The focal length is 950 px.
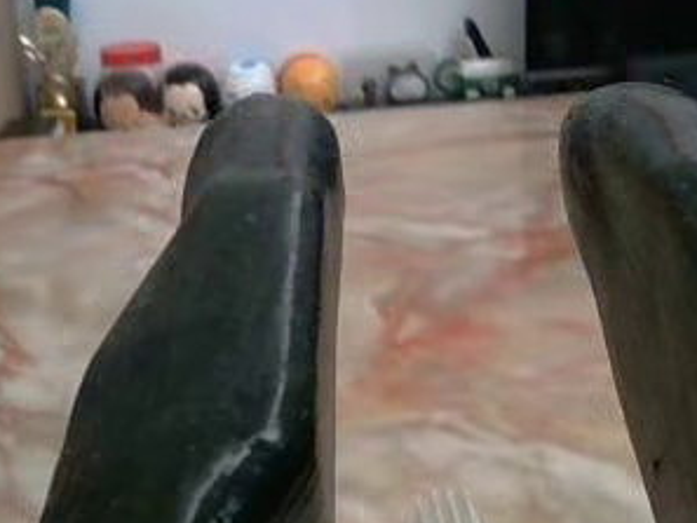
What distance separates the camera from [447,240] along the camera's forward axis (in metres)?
0.643

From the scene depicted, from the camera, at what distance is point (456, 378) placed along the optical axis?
0.477m

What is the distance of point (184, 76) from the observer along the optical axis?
1553 millimetres

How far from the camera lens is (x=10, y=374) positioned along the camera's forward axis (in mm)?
500

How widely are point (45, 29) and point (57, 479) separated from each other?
152.3 cm

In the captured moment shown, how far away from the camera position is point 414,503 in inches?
15.25

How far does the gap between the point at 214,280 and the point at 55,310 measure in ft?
1.742

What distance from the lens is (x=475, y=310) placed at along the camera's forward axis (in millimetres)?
544

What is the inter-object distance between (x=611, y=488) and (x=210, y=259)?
352mm

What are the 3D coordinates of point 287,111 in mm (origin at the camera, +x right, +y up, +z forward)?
(-6, 15, 94)

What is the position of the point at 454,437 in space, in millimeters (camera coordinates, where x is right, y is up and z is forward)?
(46, -76, 430)

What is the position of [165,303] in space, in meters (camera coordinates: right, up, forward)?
(-0.013, -0.003, 0.066)

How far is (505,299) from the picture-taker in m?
0.555

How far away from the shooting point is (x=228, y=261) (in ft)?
0.221

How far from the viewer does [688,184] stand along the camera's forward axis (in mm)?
75
